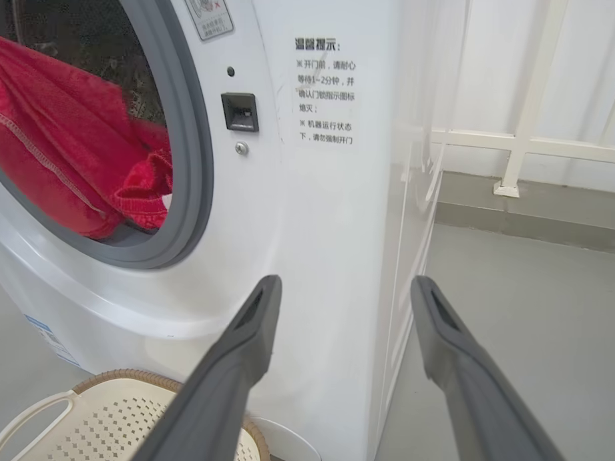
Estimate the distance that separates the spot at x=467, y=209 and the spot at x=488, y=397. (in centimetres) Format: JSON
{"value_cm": 101.1}
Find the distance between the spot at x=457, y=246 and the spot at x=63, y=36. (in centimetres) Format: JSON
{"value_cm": 92.3}
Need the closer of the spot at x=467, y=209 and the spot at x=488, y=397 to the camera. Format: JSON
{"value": "spot at x=488, y=397"}
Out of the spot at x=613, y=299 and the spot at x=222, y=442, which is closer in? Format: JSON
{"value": "spot at x=222, y=442"}
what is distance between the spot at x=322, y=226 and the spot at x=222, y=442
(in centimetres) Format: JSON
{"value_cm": 14.9}
